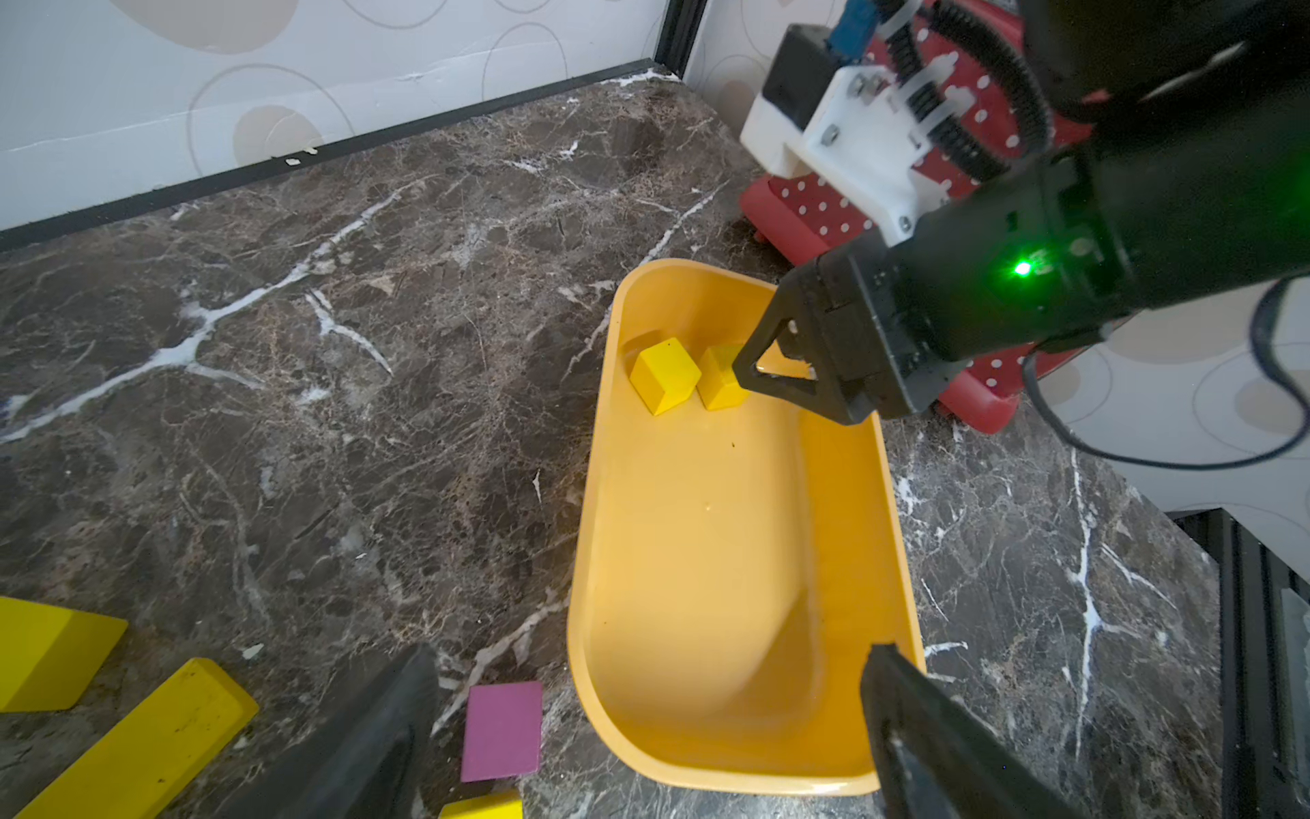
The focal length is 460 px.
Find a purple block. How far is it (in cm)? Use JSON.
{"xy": [503, 729], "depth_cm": 18.3}
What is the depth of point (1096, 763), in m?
0.28
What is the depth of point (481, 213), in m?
0.34
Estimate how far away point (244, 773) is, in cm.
17.8
